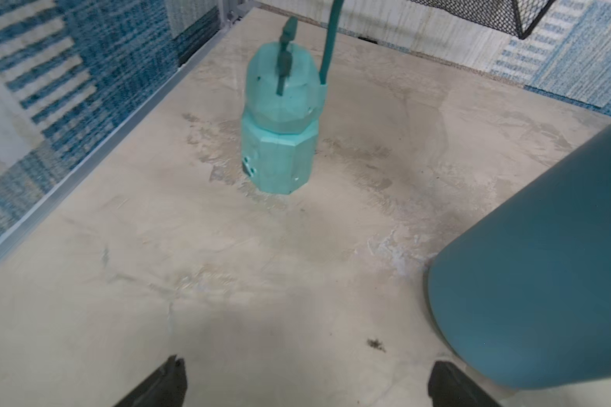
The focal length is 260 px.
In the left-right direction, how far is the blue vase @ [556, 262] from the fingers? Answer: right: 105 mm
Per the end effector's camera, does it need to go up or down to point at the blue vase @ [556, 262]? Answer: up
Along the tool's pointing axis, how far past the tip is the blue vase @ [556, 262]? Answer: 31 mm
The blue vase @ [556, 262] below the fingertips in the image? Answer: no
